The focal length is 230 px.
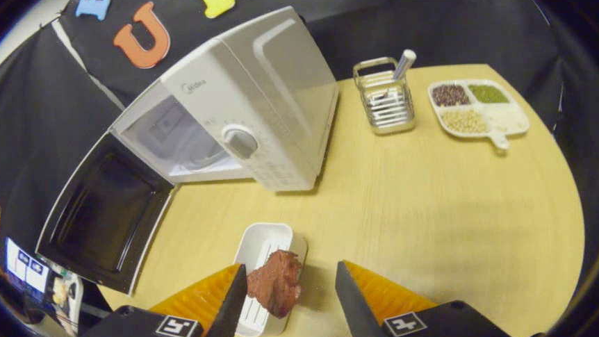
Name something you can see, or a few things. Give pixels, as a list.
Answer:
- wire rack (385, 99)
- small white tray (265, 251)
- food (276, 283)
- divided dish (477, 107)

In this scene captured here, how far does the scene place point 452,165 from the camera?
0.819 feet

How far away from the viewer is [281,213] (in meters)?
0.315

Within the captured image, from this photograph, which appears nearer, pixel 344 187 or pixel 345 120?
pixel 344 187

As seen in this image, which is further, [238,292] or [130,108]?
[130,108]

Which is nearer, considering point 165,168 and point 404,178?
point 404,178

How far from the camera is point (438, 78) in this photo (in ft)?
1.282

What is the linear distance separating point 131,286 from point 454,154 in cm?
68.8

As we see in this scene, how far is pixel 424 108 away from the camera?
347mm

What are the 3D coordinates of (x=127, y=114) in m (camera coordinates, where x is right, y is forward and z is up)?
(-0.296, 0.294, 0.114)

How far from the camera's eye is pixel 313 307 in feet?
0.654

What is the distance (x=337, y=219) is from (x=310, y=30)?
0.534 metres

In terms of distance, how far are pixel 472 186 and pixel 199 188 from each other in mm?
511

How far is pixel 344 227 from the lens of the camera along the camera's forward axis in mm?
255

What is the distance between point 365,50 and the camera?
0.500 metres

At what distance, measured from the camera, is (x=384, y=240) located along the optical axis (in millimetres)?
222

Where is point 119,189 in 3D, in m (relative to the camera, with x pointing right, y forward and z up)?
(-0.411, 0.389, -0.049)

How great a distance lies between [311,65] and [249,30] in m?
0.159
